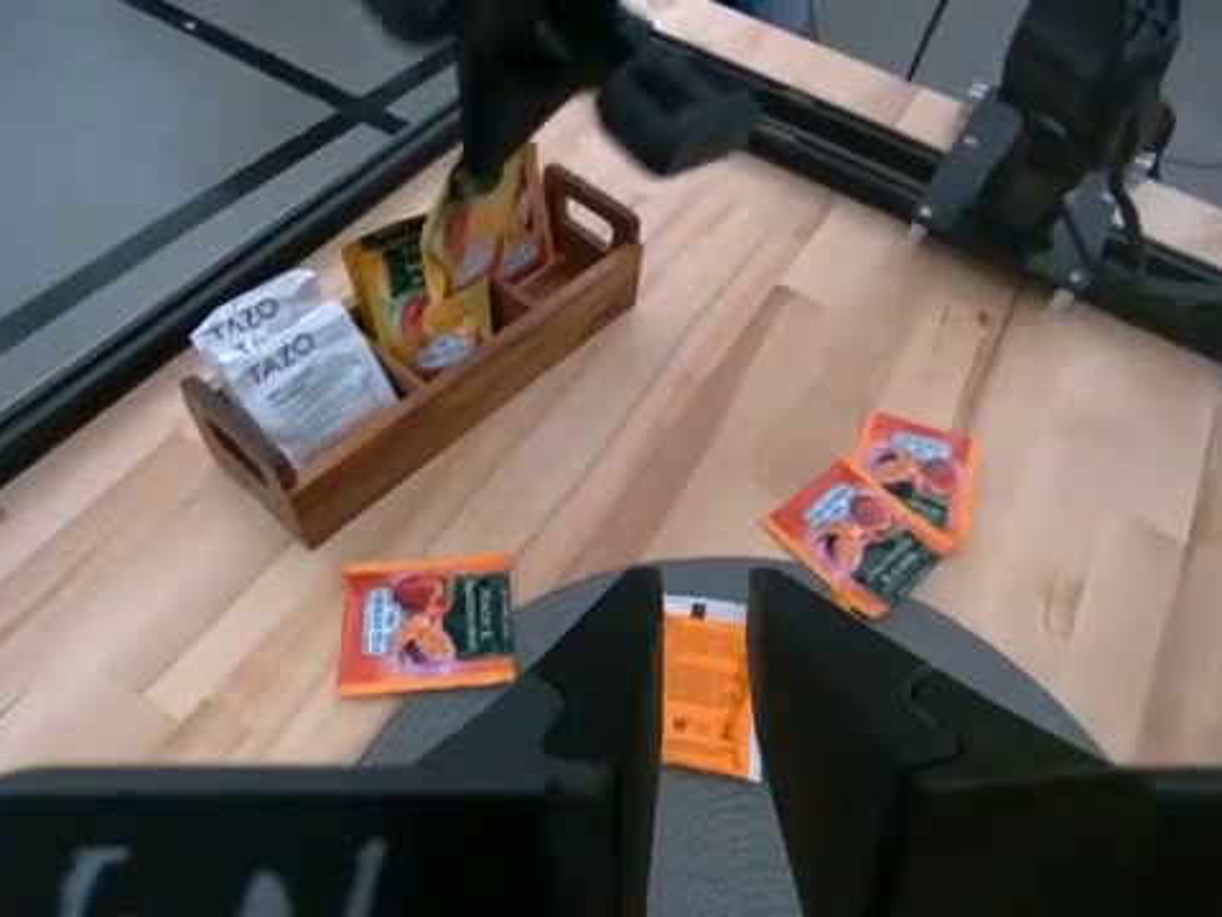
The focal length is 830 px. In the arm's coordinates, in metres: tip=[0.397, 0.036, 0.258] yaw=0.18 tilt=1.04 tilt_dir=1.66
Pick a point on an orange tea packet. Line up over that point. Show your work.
Orange tea packet: at (709, 729)
Spot straight below the gripper: below the picture
Error right in the picture ≈ 0.058 m
Error up in the picture ≈ 0.082 m
Picture right, in the arm's axes = (cos(yaw), sin(yaw)) = (cos(0.18), sin(0.18)) = (0.984, 0.179)
Picture up, in the arm's axes = (-sin(yaw), cos(yaw)) = (-0.179, 0.984)
Move = error right × picture right + error up × picture up = 0.058 × (0.984, 0.179) + 0.082 × (-0.179, 0.984) = (0.042, 0.091) m
New position = tip + move = (0.397, 0.036) + (0.042, 0.091) = (0.439, 0.127) m
Length of the move = √(0.042² + 0.091²) = 0.100 m
Lined up already (within 0.02 m)? 0.100 ≥ 0.02, so no
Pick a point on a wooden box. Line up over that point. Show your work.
Wooden box: at (566, 301)
Spot straight below the gripper: below the picture
Error right in the picture ≈ -0.019 m
Error up in the picture ≈ 0.294 m
Picture right, in the arm's axes = (cos(yaw), sin(yaw)) = (cos(0.18), sin(0.18)) = (0.984, 0.179)
Picture up, in the arm's axes = (-sin(yaw), cos(yaw)) = (-0.179, 0.984)
Move = error right × picture right + error up × picture up = -0.019 × (0.984, 0.179) + 0.294 × (-0.179, 0.984) = (-0.071, 0.286) m
New position = tip + move = (0.397, 0.036) + (-0.071, 0.286) = (0.326, 0.322) m
Length of the move = √((-0.071)² + 0.286²) = 0.295 m
Lined up already (within 0.02 m)? 0.295 ≥ 0.02, so no
